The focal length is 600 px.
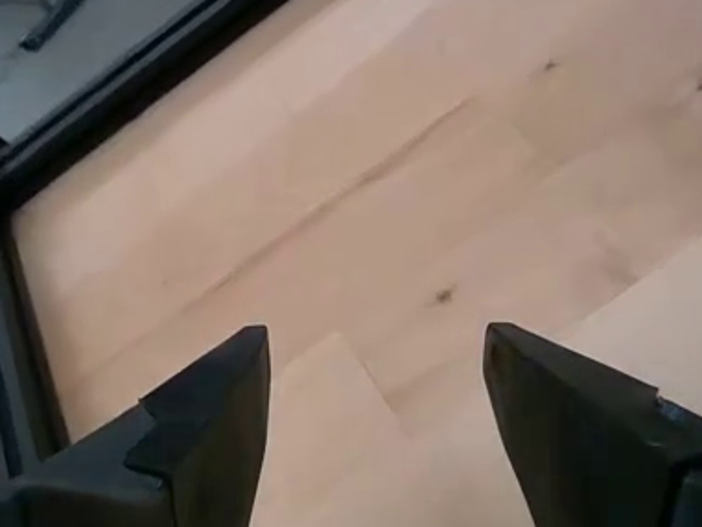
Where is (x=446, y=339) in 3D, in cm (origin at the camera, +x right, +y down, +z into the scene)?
(3.1, 2.5, 19.8)

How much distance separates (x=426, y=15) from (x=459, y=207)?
0.098 metres

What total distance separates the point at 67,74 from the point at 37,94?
0.118m

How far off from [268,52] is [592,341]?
196 mm

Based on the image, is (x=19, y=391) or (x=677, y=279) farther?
(x=19, y=391)

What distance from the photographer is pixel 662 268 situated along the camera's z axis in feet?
0.608

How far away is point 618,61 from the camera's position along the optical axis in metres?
0.220

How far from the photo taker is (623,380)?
8.1 cm

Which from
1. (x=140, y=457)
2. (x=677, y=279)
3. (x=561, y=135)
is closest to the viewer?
(x=140, y=457)

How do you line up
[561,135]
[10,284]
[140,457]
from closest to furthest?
[140,457] → [561,135] → [10,284]

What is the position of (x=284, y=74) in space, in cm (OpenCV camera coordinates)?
(-3.1, -8.7, 27.4)

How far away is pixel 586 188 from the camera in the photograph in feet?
0.669

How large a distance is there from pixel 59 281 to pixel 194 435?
232 mm

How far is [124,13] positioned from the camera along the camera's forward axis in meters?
1.866

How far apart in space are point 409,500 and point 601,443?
12.3 cm

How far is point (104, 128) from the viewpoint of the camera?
0.966 feet

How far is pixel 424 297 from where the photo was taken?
0.677ft

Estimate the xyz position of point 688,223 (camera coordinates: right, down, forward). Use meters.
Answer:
(0.103, -0.012, 0.188)

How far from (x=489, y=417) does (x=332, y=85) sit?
155 mm

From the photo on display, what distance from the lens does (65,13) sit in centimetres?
198.5

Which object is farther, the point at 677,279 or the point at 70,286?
the point at 70,286

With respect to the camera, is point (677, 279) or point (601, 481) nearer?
point (601, 481)

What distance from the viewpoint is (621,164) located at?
203 mm
